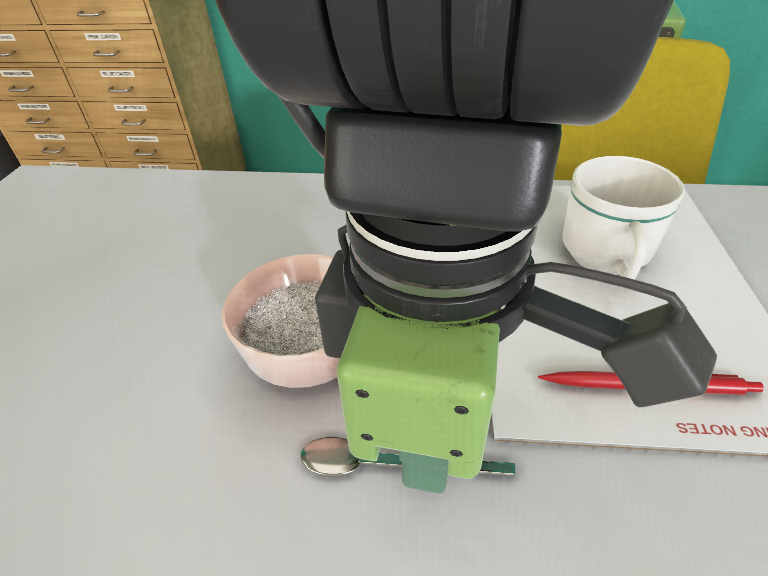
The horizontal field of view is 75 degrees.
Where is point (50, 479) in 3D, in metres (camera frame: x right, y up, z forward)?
(-0.202, -0.116, 0.303)

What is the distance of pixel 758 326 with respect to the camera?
365 millimetres

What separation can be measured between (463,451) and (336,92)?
0.374 feet

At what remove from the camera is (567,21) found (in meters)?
0.086

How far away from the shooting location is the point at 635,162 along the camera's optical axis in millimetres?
408

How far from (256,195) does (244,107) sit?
1.394 metres

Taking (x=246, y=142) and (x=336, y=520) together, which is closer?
(x=336, y=520)

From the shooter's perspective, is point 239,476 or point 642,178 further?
point 642,178

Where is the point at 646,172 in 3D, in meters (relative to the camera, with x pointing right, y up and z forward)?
(0.213, 0.094, 0.407)

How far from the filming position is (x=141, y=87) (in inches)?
56.02

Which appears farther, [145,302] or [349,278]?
[145,302]

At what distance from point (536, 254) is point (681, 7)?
1417 mm

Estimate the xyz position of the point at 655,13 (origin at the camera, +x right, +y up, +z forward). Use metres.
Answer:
(0.045, 0.046, 0.083)

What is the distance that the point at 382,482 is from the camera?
294 millimetres

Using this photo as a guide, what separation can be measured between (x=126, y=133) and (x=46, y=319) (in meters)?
1.334

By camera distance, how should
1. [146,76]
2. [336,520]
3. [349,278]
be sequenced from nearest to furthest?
[349,278], [336,520], [146,76]

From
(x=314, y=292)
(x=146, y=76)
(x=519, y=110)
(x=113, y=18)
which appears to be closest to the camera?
(x=519, y=110)

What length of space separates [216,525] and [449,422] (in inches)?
7.61

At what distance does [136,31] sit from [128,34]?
27 mm

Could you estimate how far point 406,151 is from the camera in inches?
5.28

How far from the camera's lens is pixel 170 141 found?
1.530m

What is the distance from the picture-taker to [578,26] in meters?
0.086

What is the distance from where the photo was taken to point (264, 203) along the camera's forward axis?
0.522 meters
